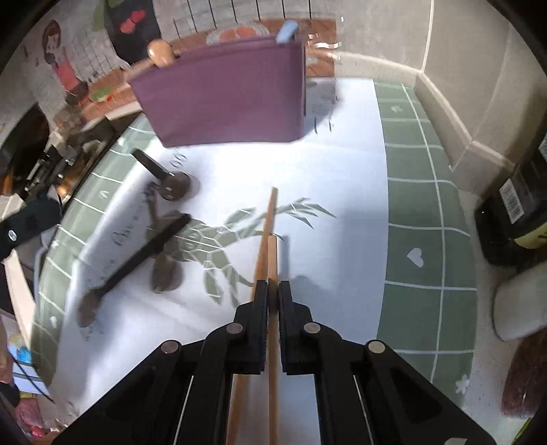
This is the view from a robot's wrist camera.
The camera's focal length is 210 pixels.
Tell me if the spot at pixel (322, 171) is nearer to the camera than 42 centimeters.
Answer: Yes.
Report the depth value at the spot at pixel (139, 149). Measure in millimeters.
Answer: Roughly 244 millimeters from the viewpoint.
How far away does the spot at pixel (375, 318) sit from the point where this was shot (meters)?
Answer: About 0.120 meters.
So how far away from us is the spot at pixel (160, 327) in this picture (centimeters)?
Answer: Close to 13.1 centimeters.
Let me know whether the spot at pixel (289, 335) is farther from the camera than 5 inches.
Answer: No.
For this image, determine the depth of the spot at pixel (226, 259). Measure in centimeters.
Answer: I'd say 15.3 centimeters.
